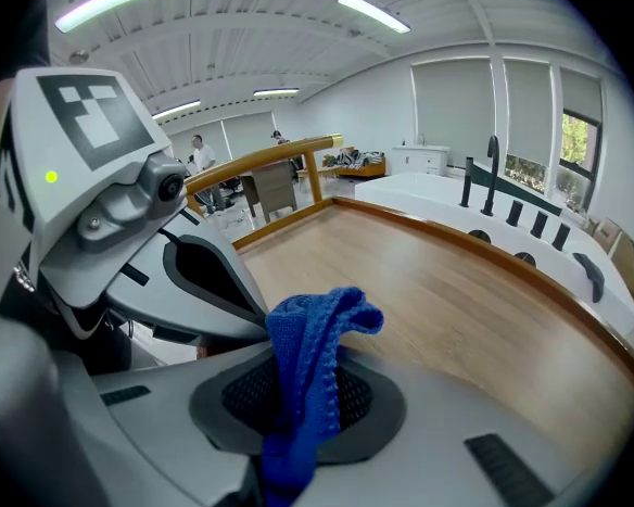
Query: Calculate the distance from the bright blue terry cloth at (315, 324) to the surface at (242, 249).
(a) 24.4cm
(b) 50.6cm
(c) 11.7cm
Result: a
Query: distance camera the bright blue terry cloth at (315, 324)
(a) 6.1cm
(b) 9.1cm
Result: a
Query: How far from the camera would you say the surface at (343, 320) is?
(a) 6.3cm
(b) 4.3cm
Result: a
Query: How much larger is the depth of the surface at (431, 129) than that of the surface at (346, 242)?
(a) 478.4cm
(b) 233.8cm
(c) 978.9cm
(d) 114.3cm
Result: b
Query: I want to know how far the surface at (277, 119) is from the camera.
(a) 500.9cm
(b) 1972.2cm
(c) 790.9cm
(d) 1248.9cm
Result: a
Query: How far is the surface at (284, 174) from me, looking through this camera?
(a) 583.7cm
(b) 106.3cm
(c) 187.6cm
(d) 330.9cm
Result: c
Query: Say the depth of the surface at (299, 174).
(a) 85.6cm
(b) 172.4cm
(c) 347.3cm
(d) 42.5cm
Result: c
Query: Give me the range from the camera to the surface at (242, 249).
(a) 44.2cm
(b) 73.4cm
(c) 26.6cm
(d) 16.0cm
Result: c
